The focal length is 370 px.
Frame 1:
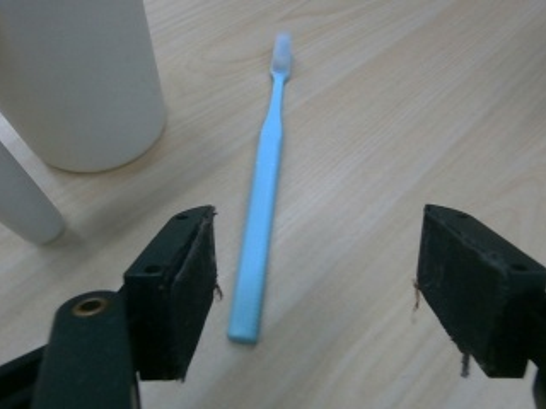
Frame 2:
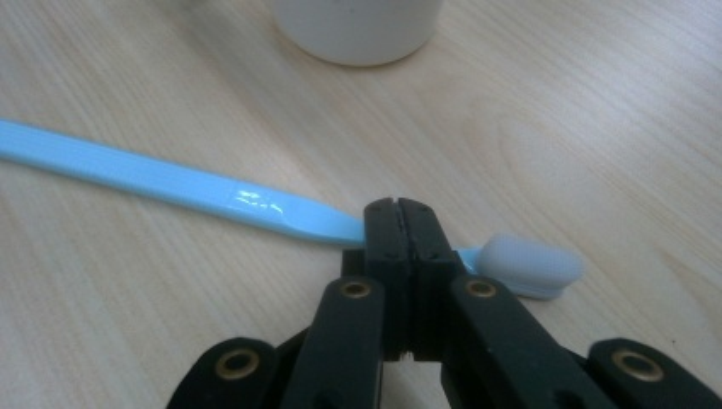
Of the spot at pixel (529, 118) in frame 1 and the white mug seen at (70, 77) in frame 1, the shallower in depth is the white mug seen at (70, 77) in frame 1.
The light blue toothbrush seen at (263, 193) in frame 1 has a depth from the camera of 179 millimeters.
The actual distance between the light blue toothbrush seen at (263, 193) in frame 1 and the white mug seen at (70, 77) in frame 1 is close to 91 millimeters.
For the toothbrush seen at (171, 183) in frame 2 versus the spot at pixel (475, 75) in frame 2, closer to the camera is the toothbrush seen at (171, 183) in frame 2.
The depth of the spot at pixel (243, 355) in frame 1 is 146 millimeters.
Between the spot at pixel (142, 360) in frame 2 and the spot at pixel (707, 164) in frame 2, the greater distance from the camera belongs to the spot at pixel (707, 164) in frame 2.
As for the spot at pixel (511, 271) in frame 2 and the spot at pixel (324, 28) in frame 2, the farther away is the spot at pixel (324, 28) in frame 2.
